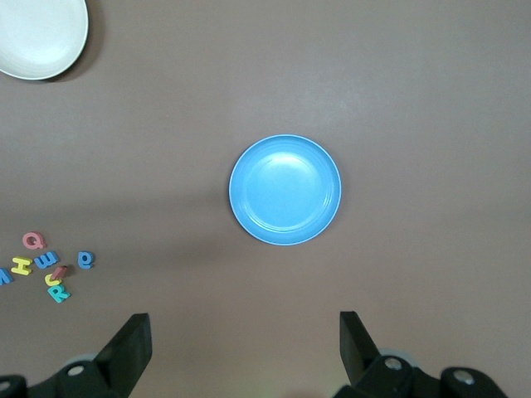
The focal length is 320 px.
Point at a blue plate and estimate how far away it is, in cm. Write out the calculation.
Pixel: (284, 186)
Opposite edges: (229, 189), (340, 189)
Apparent size = 340 - 229 = 111 px
True size ≈ 19.7 cm
Depth = focal length × true size / apparent size = 320 × 19.7 / 111 = 56.8 cm
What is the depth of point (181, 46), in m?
0.55
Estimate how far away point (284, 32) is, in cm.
54.3
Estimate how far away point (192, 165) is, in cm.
58.0
